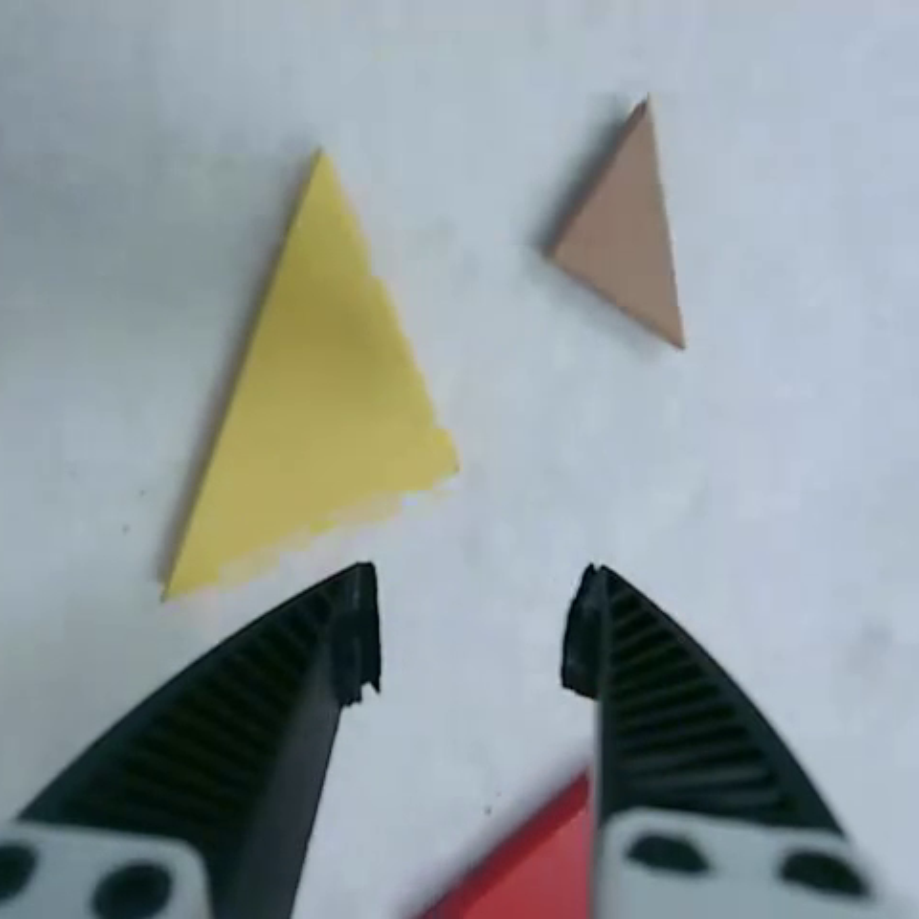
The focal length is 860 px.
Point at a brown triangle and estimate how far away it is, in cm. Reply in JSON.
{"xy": [630, 224], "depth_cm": 16.0}
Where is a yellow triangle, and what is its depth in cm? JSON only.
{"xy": [316, 391], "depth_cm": 16.5}
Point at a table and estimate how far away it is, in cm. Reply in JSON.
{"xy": [862, 477], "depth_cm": 18.1}
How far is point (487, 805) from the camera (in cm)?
19.7
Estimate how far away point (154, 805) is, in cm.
8.2
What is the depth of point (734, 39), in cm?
16.0
